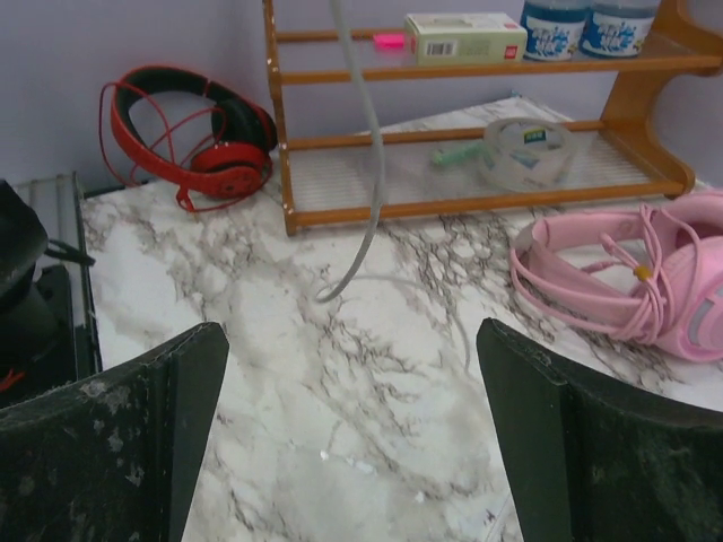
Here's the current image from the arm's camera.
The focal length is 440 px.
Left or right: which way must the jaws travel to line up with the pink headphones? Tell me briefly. That's right.
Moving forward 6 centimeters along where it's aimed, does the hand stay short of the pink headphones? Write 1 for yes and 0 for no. 1
